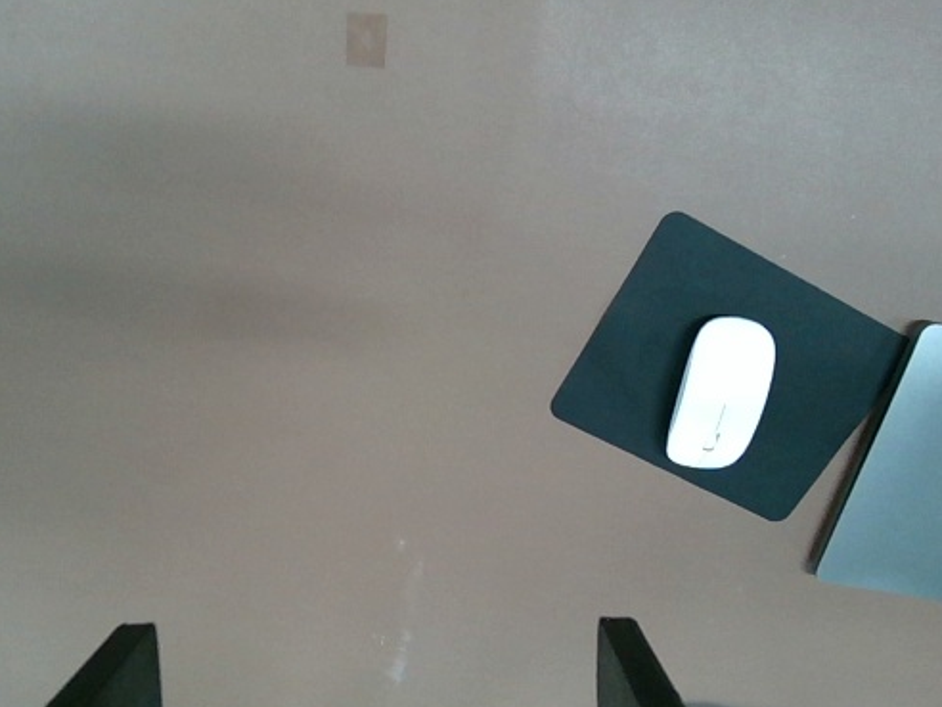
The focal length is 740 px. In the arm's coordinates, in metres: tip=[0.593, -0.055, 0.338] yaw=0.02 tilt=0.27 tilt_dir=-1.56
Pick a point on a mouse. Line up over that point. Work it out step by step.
Mouse: pixel (732, 363)
Spot straight below the gripper: (412, 264)
Gap right in the picture ≈ 0.211 m
Gap up in the picture ≈ -0.065 m
Picture right, in the arm's axes = (cos(yaw), sin(yaw)) = (cos(0.02), sin(0.02)) = (1.000, 0.020)
Picture up, in the arm's axes = (-sin(yaw), cos(yaw)) = (-0.020, 1.000)
Move = gap right × picture right + gap up × picture up = 0.211 × (1.000, 0.020) + (-0.065) × (-0.020, 1.000) = (0.212, -0.061) m
Target = tip + move = (0.593, -0.055) + (0.212, -0.061) = (0.805, -0.116) m
Distance to move = √(0.212² + (-0.061)²) = 0.221 m
Lined up already (within 0.02 m)? 0.221 ≥ 0.02, so no
